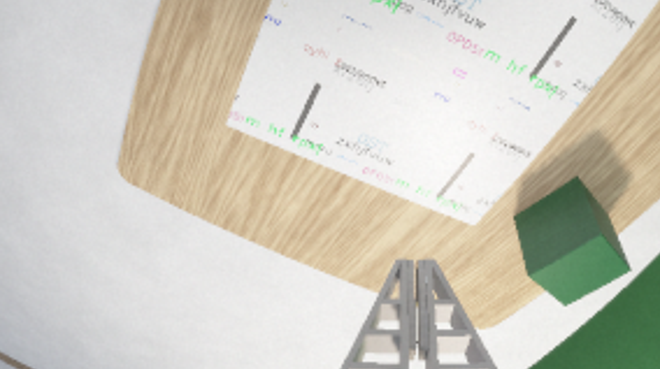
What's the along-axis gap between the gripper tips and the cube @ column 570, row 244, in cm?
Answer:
11.9 centimeters
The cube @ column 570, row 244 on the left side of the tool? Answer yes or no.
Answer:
No
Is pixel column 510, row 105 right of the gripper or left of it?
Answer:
Right
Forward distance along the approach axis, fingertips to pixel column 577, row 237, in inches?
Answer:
4.8 inches
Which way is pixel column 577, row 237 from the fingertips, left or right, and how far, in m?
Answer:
0.128 meters to the right
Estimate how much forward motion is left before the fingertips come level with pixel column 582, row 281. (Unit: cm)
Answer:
11.4 centimeters
